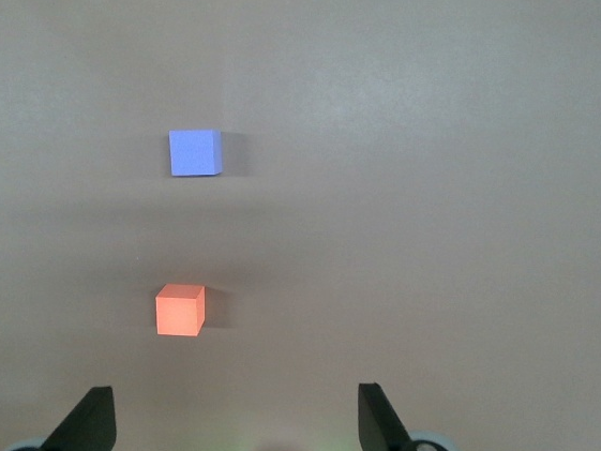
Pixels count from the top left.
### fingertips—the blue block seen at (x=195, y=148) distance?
Distance from the claw tips to the blue block seen at (x=195, y=148) is estimated at 44.2 centimetres.

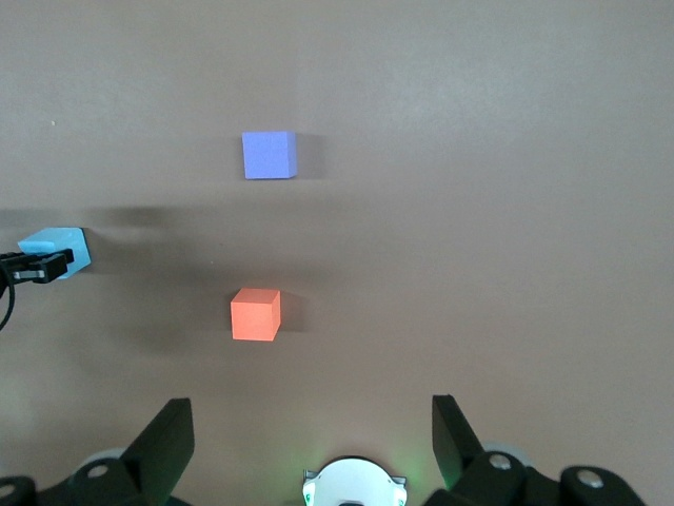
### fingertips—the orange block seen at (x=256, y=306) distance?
Distance from the claw tips to the orange block seen at (x=256, y=306) is estimated at 44.8 centimetres.

